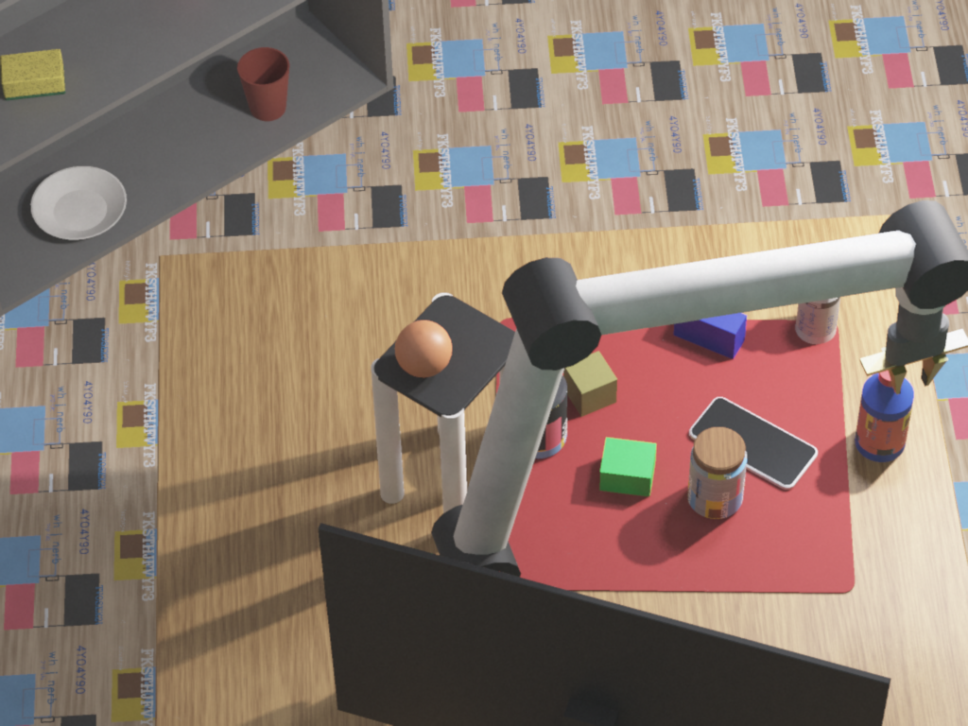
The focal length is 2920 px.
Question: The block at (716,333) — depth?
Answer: 376 cm.

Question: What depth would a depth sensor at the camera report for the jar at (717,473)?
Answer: 355 cm.

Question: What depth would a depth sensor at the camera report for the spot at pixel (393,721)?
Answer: 334 cm.

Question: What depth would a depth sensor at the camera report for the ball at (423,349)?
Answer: 339 cm.

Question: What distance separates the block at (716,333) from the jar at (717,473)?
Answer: 27 cm.

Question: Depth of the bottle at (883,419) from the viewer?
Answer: 361 cm.

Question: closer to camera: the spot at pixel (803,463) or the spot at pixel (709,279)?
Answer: The spot at pixel (709,279).

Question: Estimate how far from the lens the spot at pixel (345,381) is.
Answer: 377 cm.

